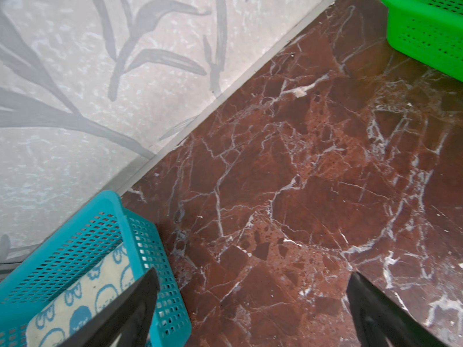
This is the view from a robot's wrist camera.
Measured only along the gripper's pointing direction, how far away from the fingertips is the cream-and-blue towel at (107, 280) in centimetres? Leave out the unit.
=> 15.8
Where does the cream-and-blue towel sit laterally compared with the fingertips in centimetres? Leave out the unit. Use signs: + is left.
=> 23.9
